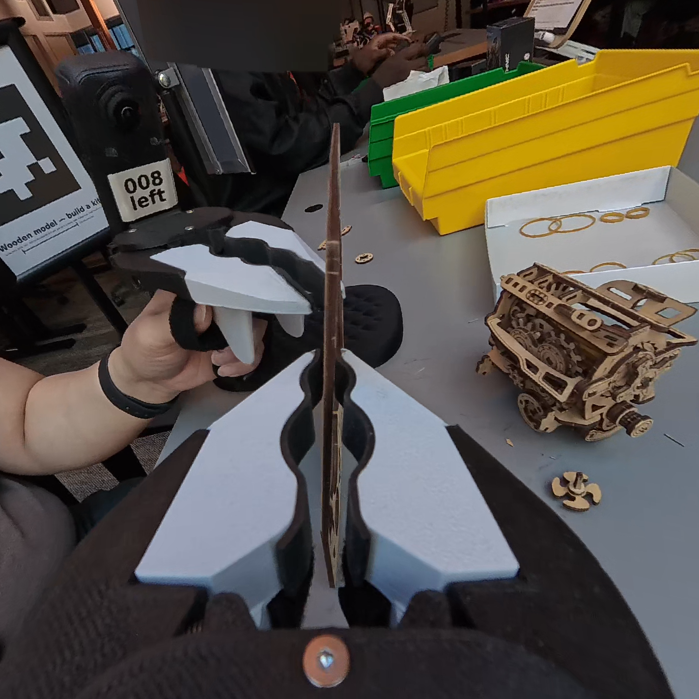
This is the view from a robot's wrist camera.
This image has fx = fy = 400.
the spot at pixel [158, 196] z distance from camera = 25.7 centimeters.
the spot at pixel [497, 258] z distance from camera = 42.5 centimeters.
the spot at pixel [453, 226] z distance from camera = 49.0 centimeters.
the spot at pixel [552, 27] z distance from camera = 99.0 centimeters.
